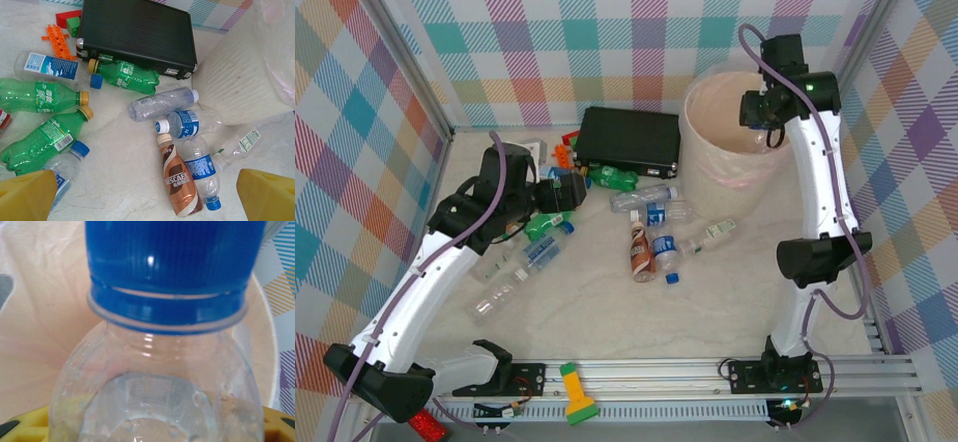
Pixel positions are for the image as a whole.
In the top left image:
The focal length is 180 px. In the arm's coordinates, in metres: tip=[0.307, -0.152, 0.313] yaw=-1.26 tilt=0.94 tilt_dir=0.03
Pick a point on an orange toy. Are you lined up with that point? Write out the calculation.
Orange toy: pixel (57, 40)
Spot straight below the gripper: (91, 190)
Error right in the image ≈ -0.112 m
Error up in the image ≈ 0.314 m
Image right, in the arm's axes = (cos(yaw), sin(yaw)) = (cos(-1.26), sin(-1.26)) = (0.306, -0.952)
Image up, in the arm's axes = (-sin(yaw), cos(yaw)) = (0.952, 0.306)
Move = error right × image right + error up × image up = -0.112 × (0.306, -0.952) + 0.314 × (0.952, 0.306) = (0.265, 0.203) m
Target = tip + move = (0.307, -0.152) + (0.265, 0.203) = (0.572, 0.051) m
Distance to move = √(0.265² + 0.203²) = 0.334 m
Lined up (within 0.02 m)? 0.334 ≥ 0.02, so no
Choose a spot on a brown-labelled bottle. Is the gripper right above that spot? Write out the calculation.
Brown-labelled bottle: pixel (179, 179)
Spot straight below the gripper: (91, 190)
Error right in the image ≈ 0.158 m
Error up in the image ≈ 0.018 m
Image right, in the arm's axes = (cos(yaw), sin(yaw)) = (cos(-1.26), sin(-1.26)) = (0.306, -0.952)
Image up, in the arm's axes = (-sin(yaw), cos(yaw)) = (0.952, 0.306)
Move = error right × image right + error up × image up = 0.158 × (0.306, -0.952) + 0.018 × (0.952, 0.306) = (0.065, -0.145) m
Target = tip + move = (0.307, -0.152) + (0.065, -0.145) = (0.372, -0.297) m
Distance to move = √(0.065² + (-0.145)²) = 0.159 m
Lined up (within 0.02 m)? 0.159 ≥ 0.02, so no
